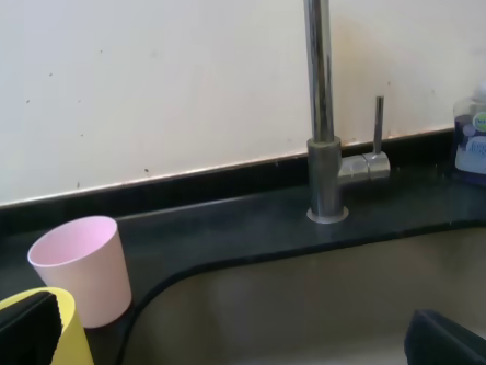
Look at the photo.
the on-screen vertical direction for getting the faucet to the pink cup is down
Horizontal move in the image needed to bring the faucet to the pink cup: left.
